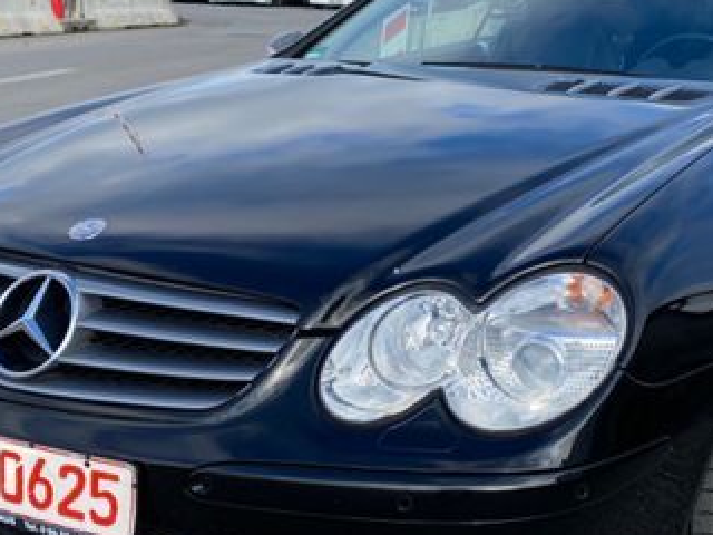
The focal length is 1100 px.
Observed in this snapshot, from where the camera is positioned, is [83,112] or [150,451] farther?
[83,112]

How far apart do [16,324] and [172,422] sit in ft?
1.16

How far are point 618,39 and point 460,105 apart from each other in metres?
0.69

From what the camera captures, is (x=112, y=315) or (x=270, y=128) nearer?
(x=112, y=315)

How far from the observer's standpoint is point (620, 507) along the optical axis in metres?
1.62

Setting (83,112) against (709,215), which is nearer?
(709,215)

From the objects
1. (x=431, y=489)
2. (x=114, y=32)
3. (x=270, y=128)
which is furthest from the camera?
(x=114, y=32)

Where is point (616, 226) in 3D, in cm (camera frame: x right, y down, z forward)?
(41, -7, 173)

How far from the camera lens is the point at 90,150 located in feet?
7.67

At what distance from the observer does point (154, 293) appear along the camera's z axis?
176cm

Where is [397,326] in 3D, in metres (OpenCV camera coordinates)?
(0.06, 0.09, 1.64)

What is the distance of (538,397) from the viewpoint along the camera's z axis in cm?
157

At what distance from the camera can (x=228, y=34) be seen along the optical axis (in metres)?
19.1

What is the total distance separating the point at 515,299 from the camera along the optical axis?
5.34 ft

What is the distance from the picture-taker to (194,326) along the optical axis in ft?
5.66

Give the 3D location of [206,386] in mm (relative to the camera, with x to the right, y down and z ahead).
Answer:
(-226, 181, 1674)

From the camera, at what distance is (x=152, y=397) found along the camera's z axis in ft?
5.53

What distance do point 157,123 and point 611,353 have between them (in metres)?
1.31

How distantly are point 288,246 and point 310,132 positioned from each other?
589 millimetres

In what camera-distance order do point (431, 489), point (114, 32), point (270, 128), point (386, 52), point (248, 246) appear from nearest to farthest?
point (431, 489) → point (248, 246) → point (270, 128) → point (386, 52) → point (114, 32)

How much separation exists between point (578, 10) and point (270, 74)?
864mm

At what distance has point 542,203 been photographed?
5.97 feet

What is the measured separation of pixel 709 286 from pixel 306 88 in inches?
52.4
